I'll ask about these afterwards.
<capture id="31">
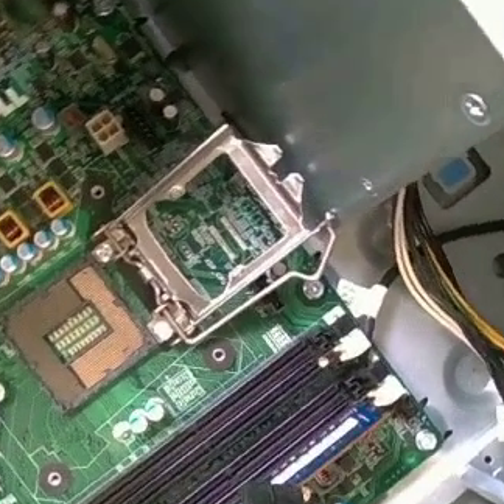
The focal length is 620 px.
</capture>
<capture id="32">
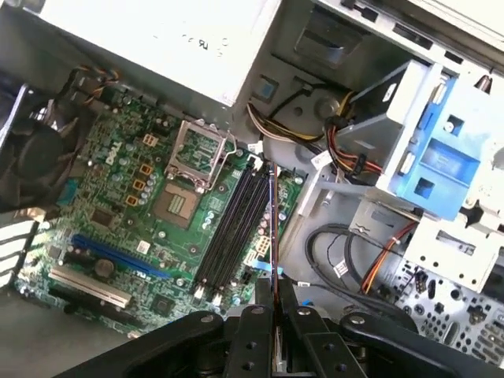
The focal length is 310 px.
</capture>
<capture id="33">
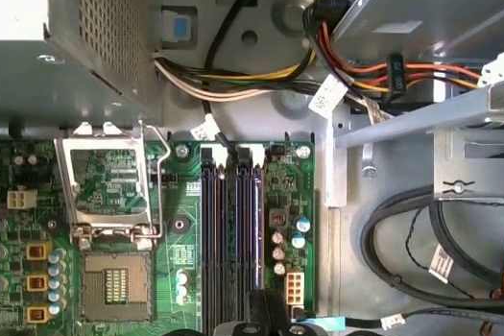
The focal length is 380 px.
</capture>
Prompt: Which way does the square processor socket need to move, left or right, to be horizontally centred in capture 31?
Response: right

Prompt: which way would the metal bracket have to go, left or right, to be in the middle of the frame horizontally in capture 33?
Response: right

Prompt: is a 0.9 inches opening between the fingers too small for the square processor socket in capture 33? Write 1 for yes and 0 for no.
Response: 1

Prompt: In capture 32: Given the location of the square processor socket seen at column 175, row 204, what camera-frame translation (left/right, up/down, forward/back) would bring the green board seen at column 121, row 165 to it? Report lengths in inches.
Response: right by 2 inches, down by 2 inches, forward by 0 inches

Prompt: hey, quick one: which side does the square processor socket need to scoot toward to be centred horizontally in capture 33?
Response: right

